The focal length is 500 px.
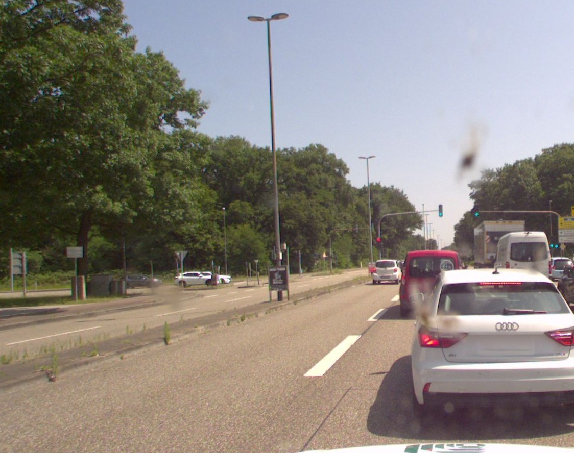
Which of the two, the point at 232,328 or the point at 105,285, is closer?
the point at 232,328

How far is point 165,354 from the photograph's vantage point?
908 cm

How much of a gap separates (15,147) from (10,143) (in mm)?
200

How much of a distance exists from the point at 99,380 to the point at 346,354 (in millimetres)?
3316

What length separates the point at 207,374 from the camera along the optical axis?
730 centimetres

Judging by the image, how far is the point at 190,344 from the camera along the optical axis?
32.9ft

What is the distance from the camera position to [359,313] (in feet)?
45.7

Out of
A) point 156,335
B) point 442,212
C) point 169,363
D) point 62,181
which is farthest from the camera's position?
point 442,212

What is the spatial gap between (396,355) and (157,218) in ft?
110

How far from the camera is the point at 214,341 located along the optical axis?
1018 cm

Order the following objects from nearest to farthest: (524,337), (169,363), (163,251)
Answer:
(524,337)
(169,363)
(163,251)

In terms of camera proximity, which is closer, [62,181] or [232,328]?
[232,328]

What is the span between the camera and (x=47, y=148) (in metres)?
22.7

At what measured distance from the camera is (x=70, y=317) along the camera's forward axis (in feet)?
70.8

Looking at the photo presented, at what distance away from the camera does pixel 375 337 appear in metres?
9.39

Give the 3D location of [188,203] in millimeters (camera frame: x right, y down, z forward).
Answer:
(-6480, -1541, 40363)

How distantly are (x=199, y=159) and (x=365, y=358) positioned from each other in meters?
35.4

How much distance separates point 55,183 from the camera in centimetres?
2669

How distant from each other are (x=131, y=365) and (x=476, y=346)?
234 inches

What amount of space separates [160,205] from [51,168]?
16493 millimetres

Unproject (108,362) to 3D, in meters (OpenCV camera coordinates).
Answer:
(-2.49, 2.05, 8.47)

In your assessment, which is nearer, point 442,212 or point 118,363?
point 118,363

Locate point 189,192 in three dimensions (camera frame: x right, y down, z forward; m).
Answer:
(-6.89, -2.57, 43.50)
